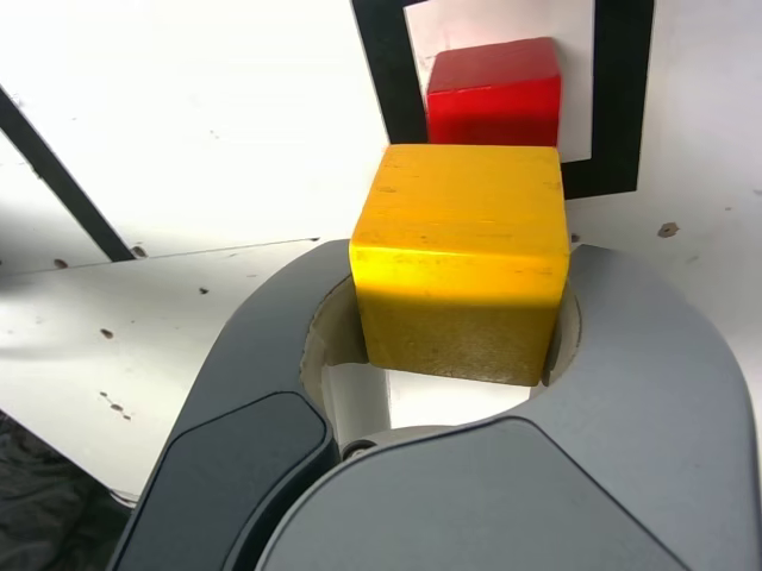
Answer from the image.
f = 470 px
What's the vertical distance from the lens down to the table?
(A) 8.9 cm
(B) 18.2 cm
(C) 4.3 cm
(B)

